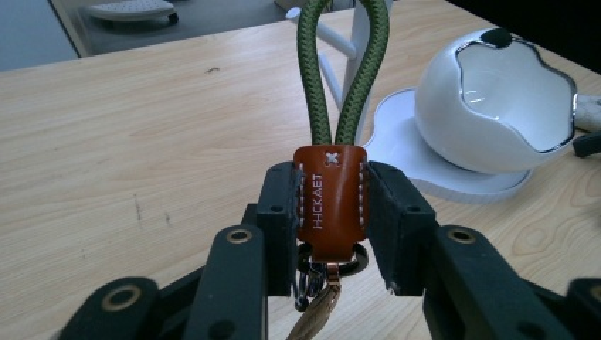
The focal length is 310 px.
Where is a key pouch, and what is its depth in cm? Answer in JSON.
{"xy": [330, 165], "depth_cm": 9.4}
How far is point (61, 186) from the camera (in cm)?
26.9
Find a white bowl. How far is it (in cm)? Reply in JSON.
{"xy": [495, 101], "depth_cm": 31.9}
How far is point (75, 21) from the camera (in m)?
1.360
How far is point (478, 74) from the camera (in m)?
0.307
